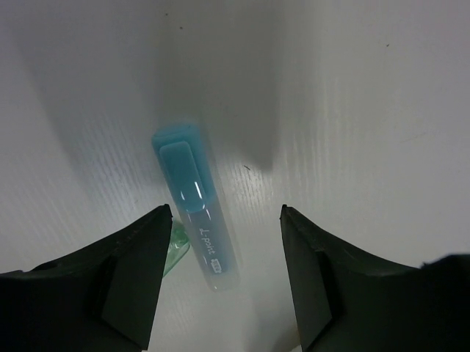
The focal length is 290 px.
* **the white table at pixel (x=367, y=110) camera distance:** 0.157 m
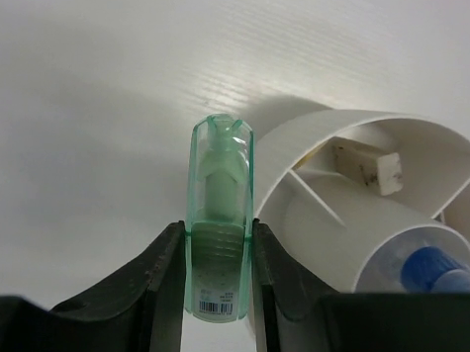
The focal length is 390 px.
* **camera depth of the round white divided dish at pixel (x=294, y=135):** 0.195 m
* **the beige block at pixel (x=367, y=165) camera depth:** 0.200 m
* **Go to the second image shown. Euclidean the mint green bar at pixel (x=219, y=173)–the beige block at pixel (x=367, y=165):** 0.102 m
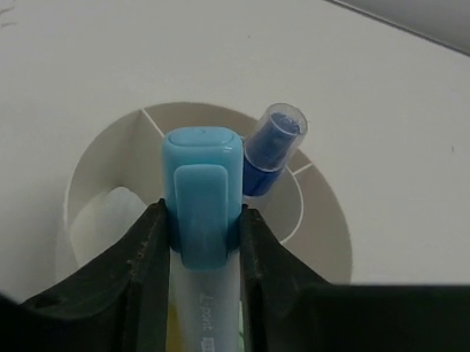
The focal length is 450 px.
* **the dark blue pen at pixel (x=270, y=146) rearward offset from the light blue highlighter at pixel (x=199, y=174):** 0.057 m
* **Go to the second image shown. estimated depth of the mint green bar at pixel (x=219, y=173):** 0.131 m
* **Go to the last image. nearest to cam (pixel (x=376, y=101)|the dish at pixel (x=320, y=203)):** The dish at pixel (x=320, y=203)
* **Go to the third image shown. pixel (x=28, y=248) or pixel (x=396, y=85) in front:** Pixel (x=28, y=248)
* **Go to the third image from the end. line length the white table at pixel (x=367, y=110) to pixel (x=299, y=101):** 0.040 m
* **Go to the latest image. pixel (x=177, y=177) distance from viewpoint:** 0.131 m
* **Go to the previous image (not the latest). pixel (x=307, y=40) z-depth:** 0.252 m
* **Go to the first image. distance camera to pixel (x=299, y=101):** 0.150 m
